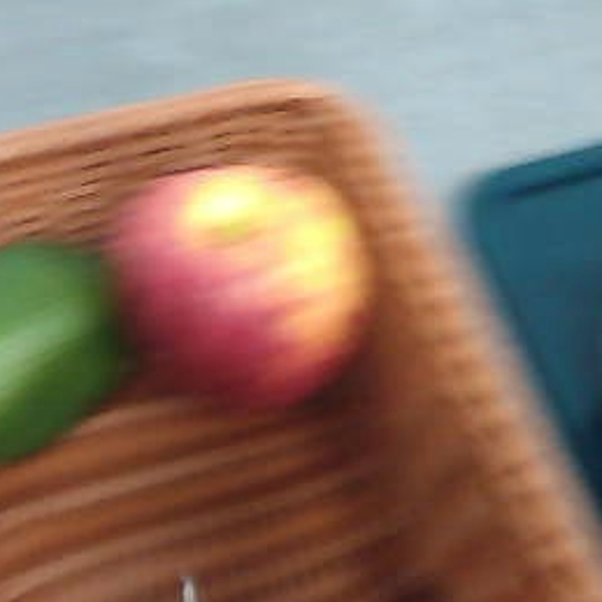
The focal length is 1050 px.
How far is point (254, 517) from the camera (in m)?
0.337
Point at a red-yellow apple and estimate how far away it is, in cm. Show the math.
Location: (240, 261)
Edges: (214, 167), (280, 405)
Size in the image = sqrt((280 - 214)**2 + (405 - 167)**2) = 247 px
Actual size ~ 7.5 cm
Depth = focal length * actual size / size in the image = 1050 * 7.5 / 247 = 31.9 cm
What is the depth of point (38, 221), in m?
0.356
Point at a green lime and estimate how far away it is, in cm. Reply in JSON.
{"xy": [12, 349], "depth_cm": 30.7}
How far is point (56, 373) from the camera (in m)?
0.316
